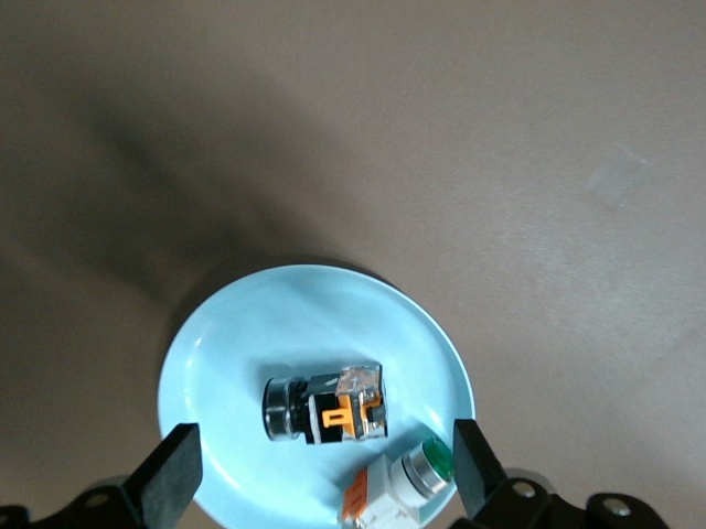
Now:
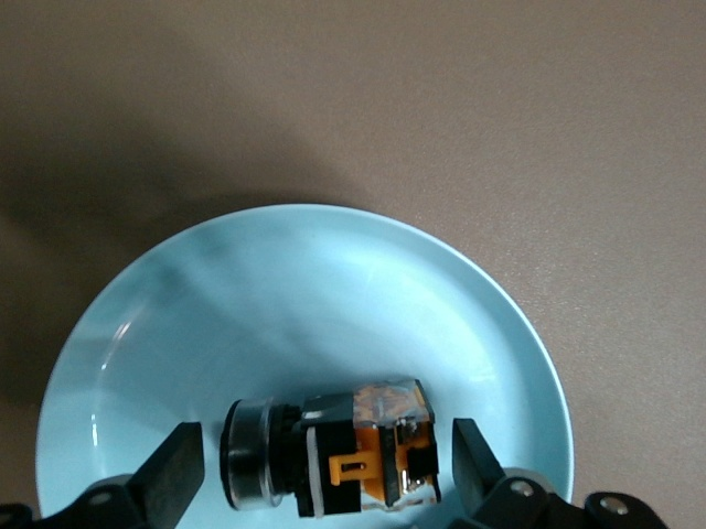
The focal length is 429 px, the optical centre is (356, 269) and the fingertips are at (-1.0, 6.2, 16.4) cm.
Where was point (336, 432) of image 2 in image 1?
[326, 398]
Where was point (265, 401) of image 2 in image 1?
[286, 379]
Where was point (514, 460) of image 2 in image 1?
[439, 406]
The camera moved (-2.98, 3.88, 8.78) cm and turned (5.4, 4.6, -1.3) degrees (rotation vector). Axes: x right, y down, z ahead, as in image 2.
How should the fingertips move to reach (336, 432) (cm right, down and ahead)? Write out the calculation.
Same point in image 1: (326, 398)
Lens distortion: small
Corrected for the turn = (326, 398) rotated by (-5.4, -4.6, 1.3) degrees = (286, 444)
Disparity in x = 286 - 336 = -50 px
Pixels from centre = 286 - 356 = -70 px
Depth = (focal length * move right - pixels from centre * move ahead) / disparity = (429 * (-2.98) - (-70) * 8.78) / (-50) = (-1278.42 - (-614.6)) / (-50) = -663.82 / (-50) = 13.3 cm
Right of the camera = (x - centre x) * depth / focal length = (336 - 356) * 13.3 / 429 = -0.6 cm
Down from the camera = (y - centre y) * depth / focal length = (432 - 269) * 13.3 / 429 = 5.1 cm
Offset = (right, down, depth) - fingertips = (-0.6, 5.1, 13.3) - (-1.0, 6.2, 16.4) = (0.4, -1.1, -3.1) cm
Between the fingers? maybe
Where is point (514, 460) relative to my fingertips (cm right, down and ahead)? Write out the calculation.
Same point in image 1: (439, 406)
Lens distortion: small
Corrected for the turn = (439, 406) rotated by (-5.4, -4.6, 1.3) degrees = (402, 452)
Disparity in x = 402 - 514 = -112 px
Pixels from centre = 402 - 356 = 46 px
Depth = (focal length * move right - pixels from centre * move ahead) / disparity = (429 * (-2.98) - 46 * 8.78) / (-112) = (-1278.42 - 403.88) / (-112) = -1682.3 / (-112) = 15.0 cm
Right of the camera = (x - centre x) * depth / focal length = (514 - 356) * 15.0 / 429 = 5.5 cm
Down from the camera = (y - centre y) * depth / focal length = (460 - 269) * 15.0 / 429 = 6.7 cm
Offset = (right, down, depth) - fingertips = (5.5, 6.7, 15.0) - (-1.0, 6.2, 16.4) = (6.5, 0.5, -1.4) cm
Between the fingers? no
